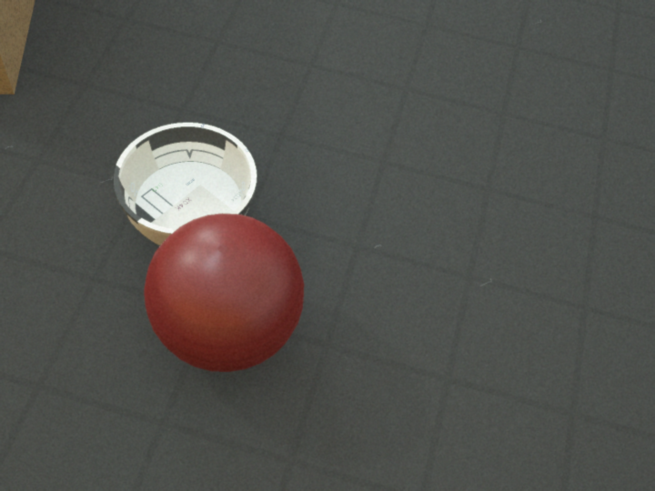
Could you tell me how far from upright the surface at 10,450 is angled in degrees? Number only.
90
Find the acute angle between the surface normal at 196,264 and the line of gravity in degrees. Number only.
23
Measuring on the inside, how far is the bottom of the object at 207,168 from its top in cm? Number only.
2
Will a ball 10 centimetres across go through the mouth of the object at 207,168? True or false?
False.
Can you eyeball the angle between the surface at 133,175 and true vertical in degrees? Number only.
16
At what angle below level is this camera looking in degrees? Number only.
56
